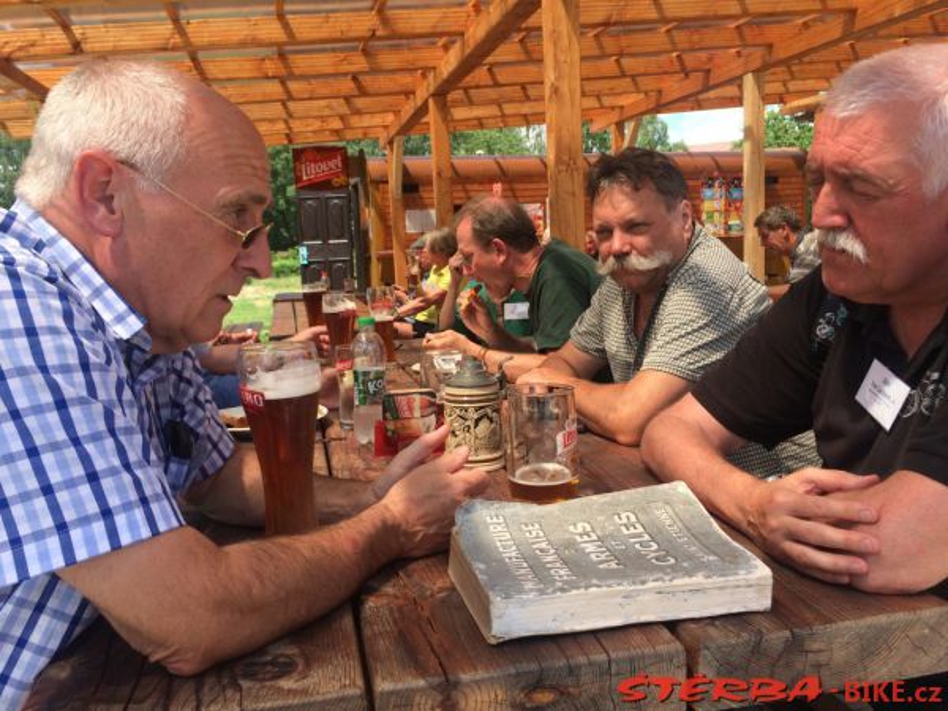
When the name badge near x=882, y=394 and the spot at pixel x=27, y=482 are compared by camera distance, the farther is the name badge near x=882, y=394.
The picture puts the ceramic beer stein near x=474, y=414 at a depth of 1.494 m.
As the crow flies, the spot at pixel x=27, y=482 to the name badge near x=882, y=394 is 0.874 m.
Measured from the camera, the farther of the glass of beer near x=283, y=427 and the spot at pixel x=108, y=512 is the glass of beer near x=283, y=427.
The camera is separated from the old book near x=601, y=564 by 1.127 m.
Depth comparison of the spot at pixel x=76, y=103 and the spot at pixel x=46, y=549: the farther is the spot at pixel x=76, y=103.
